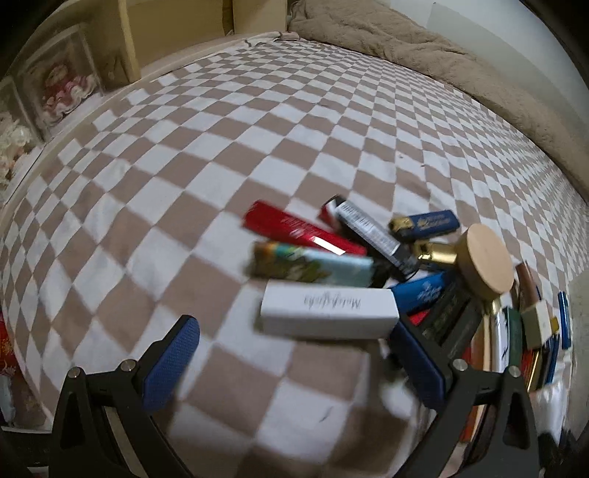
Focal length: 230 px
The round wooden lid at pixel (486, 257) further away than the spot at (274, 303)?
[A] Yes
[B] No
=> A
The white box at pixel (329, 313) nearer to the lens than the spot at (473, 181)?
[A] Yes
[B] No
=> A
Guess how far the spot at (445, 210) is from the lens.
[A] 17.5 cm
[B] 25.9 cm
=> A
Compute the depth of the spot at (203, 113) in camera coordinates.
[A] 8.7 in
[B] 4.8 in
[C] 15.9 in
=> A
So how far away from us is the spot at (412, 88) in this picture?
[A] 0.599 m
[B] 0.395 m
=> B
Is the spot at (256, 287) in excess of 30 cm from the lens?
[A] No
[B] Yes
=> A
